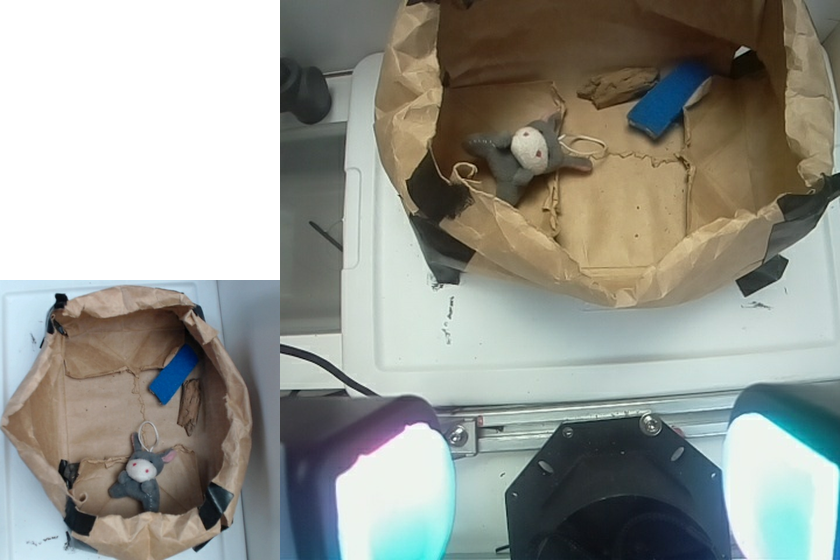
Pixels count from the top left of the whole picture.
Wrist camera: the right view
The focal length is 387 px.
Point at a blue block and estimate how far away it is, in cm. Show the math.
Pixel: (669, 97)
Edge pixels: (639, 129), (702, 65)
Apparent size = √((702 - 639)² + (129 - 65)²) = 90 px
Physical size ≈ 7.0 cm
Depth = focal length · physical size / apparent size = 387 · 7.0 / 90 = 30.1 cm
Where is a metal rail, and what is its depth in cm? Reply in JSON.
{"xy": [556, 419], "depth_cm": 28.0}
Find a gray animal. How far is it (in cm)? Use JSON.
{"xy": [524, 154], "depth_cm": 25.9}
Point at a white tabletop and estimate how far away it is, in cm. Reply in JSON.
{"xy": [602, 339], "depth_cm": 28.8}
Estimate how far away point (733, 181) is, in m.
0.294
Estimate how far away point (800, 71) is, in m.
0.191
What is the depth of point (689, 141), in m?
0.292
